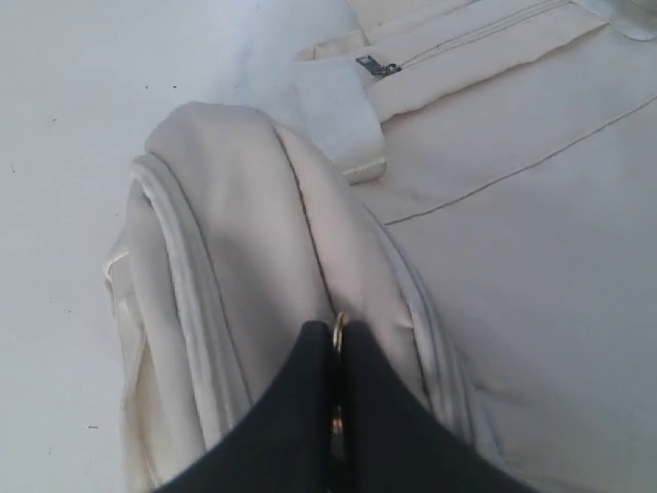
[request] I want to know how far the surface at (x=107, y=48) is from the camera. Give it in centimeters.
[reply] 42.2
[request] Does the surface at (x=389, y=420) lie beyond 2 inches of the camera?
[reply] yes
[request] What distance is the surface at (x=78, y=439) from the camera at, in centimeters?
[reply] 31.4
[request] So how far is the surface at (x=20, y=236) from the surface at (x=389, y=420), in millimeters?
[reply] 374
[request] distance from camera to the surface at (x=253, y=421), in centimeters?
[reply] 7.6
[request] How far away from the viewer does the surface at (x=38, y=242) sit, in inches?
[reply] 14.4
